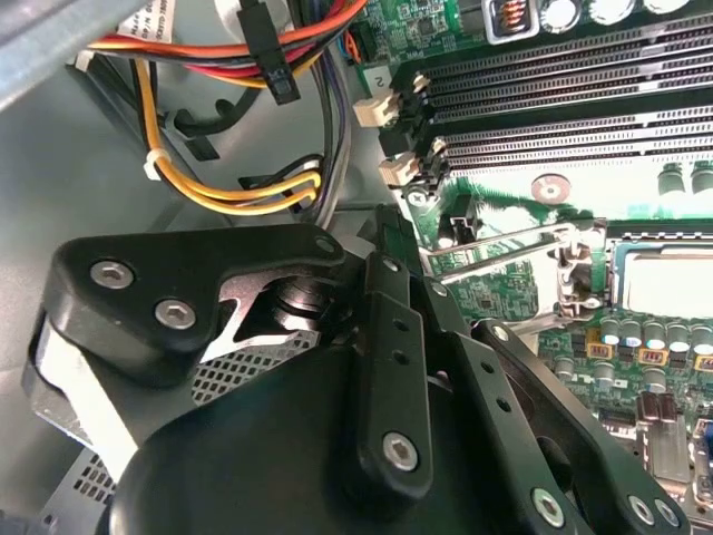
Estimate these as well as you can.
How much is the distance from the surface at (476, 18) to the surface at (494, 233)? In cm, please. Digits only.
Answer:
7.6
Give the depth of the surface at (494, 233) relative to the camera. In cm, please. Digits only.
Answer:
15.9
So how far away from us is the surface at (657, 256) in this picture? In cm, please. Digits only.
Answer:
13.3
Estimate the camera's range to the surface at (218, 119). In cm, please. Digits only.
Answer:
17.4
